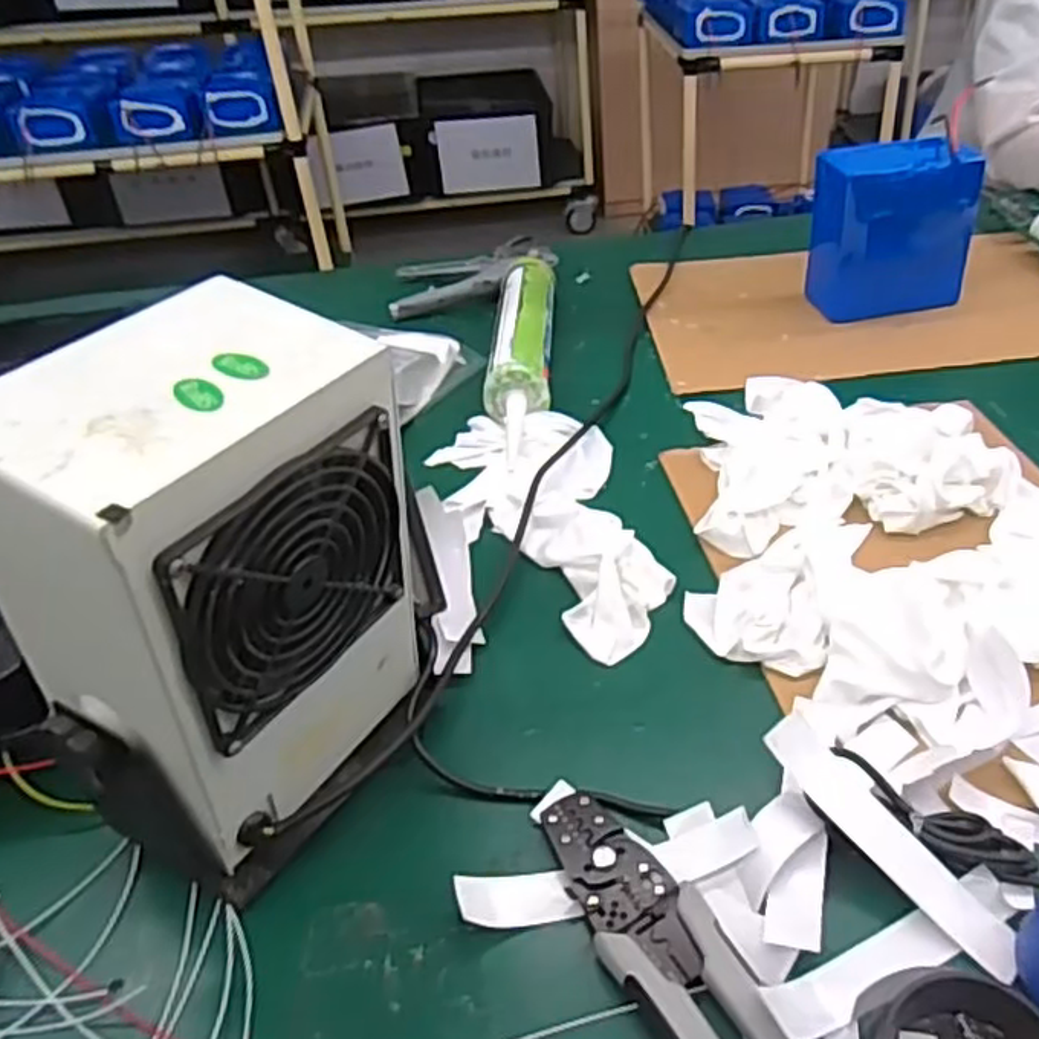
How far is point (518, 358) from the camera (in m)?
0.80
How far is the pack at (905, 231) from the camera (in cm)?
89.1
